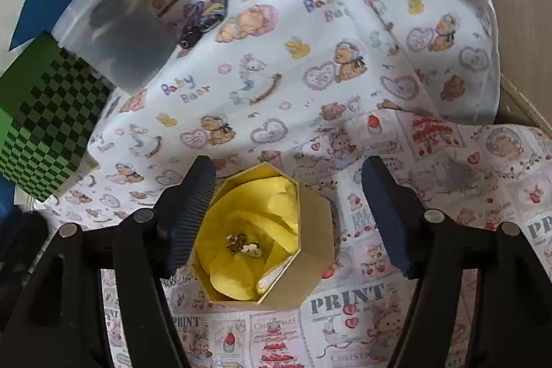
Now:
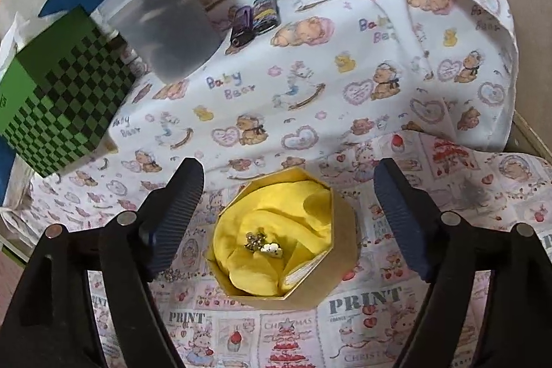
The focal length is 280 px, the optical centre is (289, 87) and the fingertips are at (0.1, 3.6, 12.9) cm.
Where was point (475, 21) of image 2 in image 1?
out of view
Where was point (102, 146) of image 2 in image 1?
[84, 164]
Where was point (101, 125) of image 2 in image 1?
[79, 145]
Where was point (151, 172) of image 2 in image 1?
[135, 182]
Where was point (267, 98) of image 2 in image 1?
[225, 97]
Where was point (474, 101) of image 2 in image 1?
[456, 69]
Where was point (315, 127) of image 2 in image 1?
[281, 118]
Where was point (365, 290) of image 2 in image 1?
[345, 289]
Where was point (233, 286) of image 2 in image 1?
[215, 291]
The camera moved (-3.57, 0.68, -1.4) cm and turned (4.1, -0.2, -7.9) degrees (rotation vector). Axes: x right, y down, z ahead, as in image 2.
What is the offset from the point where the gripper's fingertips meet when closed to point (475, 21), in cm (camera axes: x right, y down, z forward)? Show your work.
Same point in image 1: out of view, so can't triangulate
Estimated depth ≈ 20.9 cm
Right of the camera ≈ 17.0 cm
Down from the camera ≈ -6.0 cm
From the fingertips = (right, down, depth) − fingertips = (17.0, -6.0, 20.9) − (0.1, 3.6, 12.9) = (16.9, -9.6, 8.0) cm
Would closing now pinch that exact spot? no
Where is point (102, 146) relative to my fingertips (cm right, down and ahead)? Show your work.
Same point in image 1: (84, 164)
Lens distortion: too large to triangulate
Estimated depth ≈ 26.5 cm
Right of the camera ≈ -21.7 cm
Down from the camera ≈ 6.8 cm
From the fingertips = (right, down, depth) − fingertips = (-21.7, 6.8, 26.5) − (0.1, 3.6, 12.9) = (-21.8, 3.2, 13.6) cm
Would closing now pinch that exact spot? no
